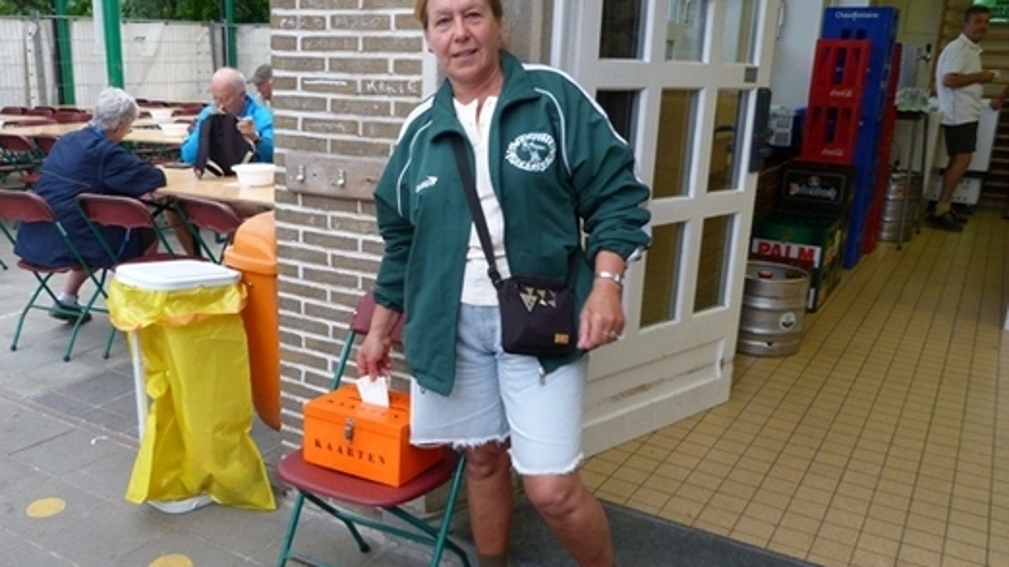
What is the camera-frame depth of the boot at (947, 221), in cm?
716.0
